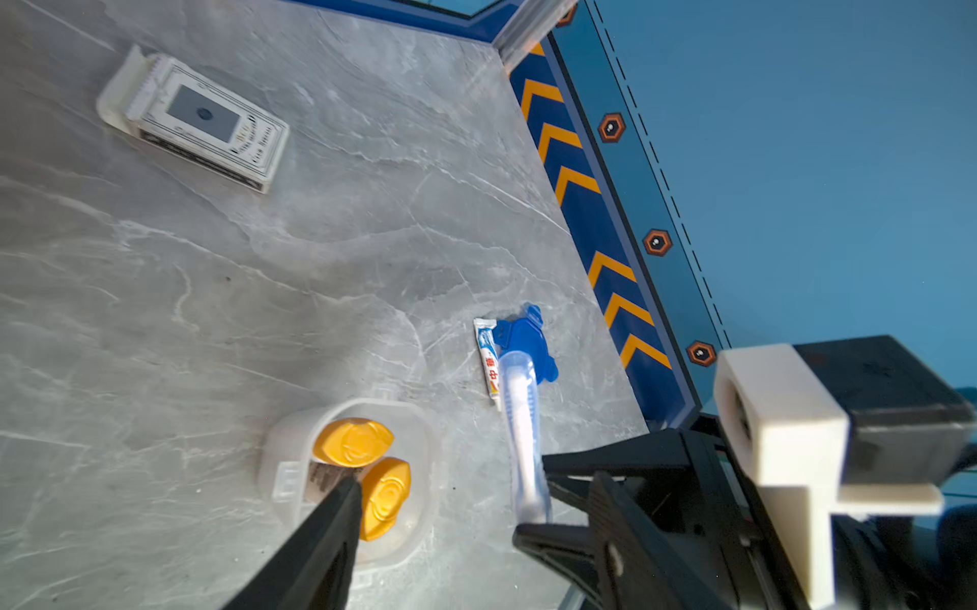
hand lateral shift for the blue lid (m)	0.052 to the right
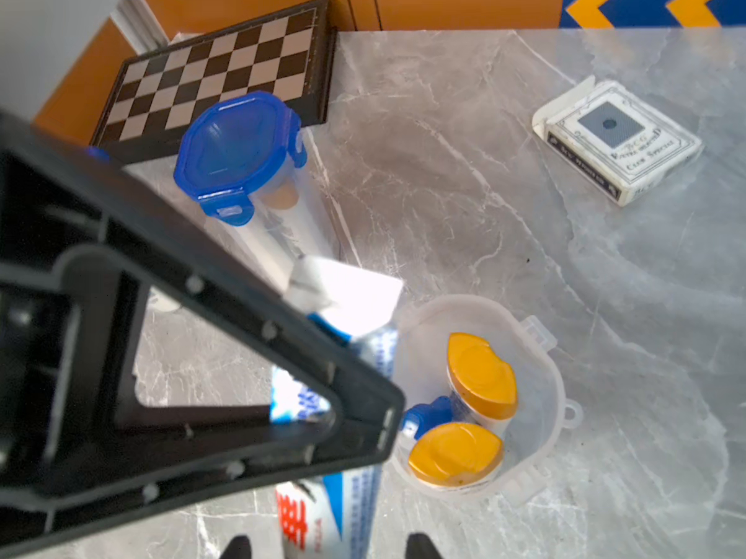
hand lateral shift for the blue lid at x=237, y=144 (m)	0.064 to the left
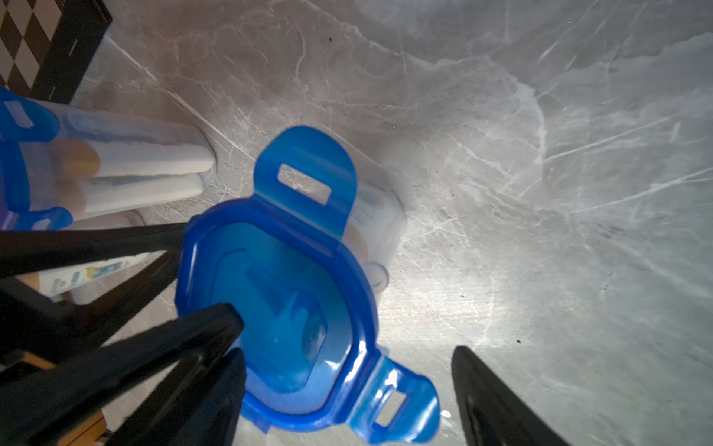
hand lateral shift for the blue lid at x=266, y=257 (m)	0.030 to the left
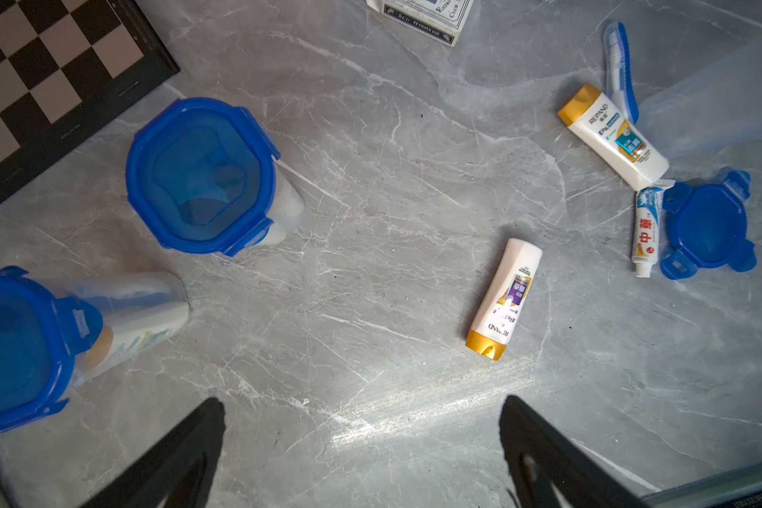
hand lateral shift for the lid at x=200, y=172 (m)	0.096 to the left
